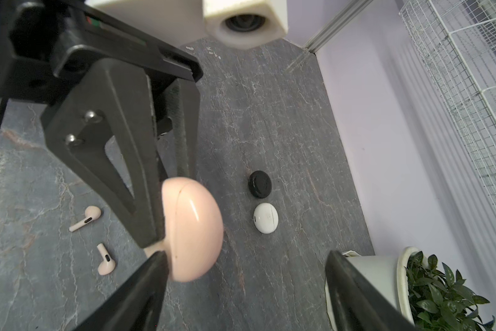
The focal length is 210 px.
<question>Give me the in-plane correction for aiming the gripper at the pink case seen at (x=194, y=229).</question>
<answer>left by 2.4 centimetres; up by 1.5 centimetres</answer>
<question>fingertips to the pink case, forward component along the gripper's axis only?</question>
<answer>0.6 centimetres</answer>
